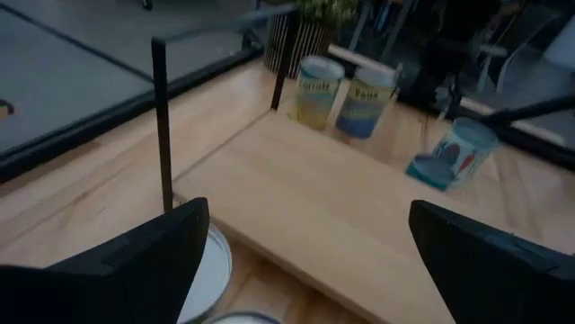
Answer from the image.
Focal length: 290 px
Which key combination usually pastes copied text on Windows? Ctrl+V
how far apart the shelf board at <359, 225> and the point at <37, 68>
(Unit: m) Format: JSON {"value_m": 2.61}
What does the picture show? A dim, blurry view past two dark gripper fingers shows a pale raised shelf with a black frame, several cans near its far side, round white items below and a potted plant behind.
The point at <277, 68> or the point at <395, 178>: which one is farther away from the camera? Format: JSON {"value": "point at <277, 68>"}
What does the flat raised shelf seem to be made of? Light-coloured wood
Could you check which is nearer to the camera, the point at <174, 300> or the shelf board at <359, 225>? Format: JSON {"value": "point at <174, 300>"}
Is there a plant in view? Yes, at the top
